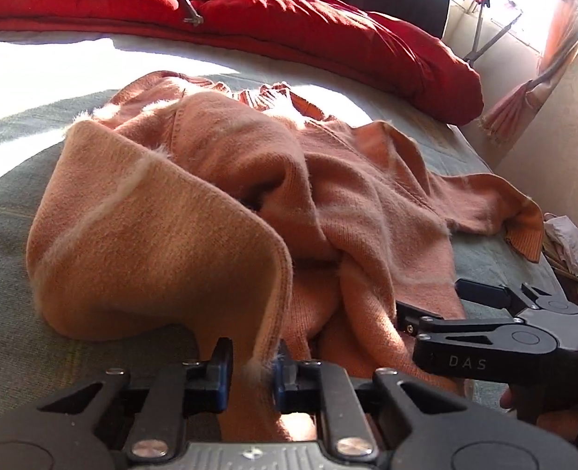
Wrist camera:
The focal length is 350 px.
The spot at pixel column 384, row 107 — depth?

Roughly 0.679 meters

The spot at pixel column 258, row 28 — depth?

Roughly 0.614 meters

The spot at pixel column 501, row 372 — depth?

Roughly 0.149 meters

